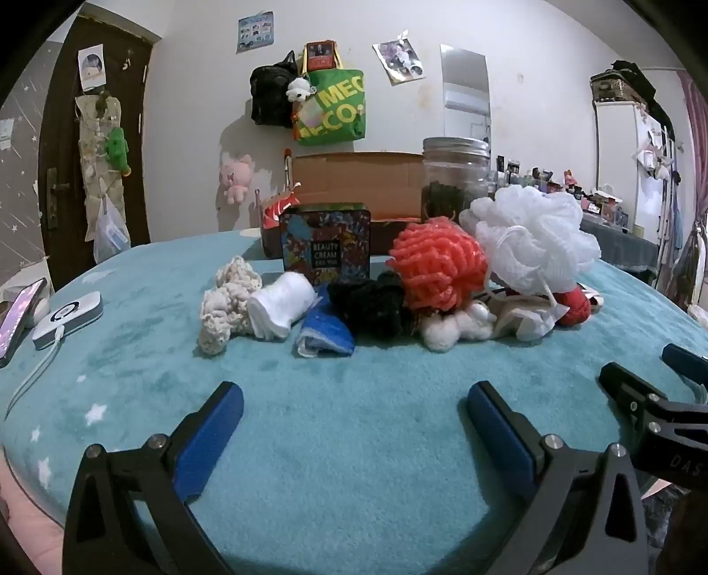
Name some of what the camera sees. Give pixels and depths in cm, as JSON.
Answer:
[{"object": "black scrunchie", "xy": [372, 301], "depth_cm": 13.7}, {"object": "orange loofah", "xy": [438, 261], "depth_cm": 13.2}, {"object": "teal blanket", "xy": [354, 442], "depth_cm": 9.1}, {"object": "cardboard box", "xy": [354, 177], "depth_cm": 48.8}]

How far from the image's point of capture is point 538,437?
62 mm

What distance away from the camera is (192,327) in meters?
0.16

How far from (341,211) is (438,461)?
16.6 cm

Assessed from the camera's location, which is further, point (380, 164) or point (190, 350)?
point (380, 164)

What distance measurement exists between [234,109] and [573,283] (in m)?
1.55

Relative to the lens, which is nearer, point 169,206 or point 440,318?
point 440,318

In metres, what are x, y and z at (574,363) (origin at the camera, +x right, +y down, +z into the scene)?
(0.131, 0.034, 0.120)

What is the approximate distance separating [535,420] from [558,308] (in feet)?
0.29

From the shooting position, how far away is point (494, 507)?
6.1cm

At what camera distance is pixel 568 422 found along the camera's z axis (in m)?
0.09

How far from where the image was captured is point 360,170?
0.48 meters

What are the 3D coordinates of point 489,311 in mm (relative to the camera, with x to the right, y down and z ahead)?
(80, 3, 147)

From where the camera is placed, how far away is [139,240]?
1.17 meters

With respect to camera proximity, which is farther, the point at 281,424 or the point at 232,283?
the point at 232,283

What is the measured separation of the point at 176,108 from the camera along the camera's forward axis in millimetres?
958

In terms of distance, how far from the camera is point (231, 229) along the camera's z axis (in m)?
1.33

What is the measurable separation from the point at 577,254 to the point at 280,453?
186 mm
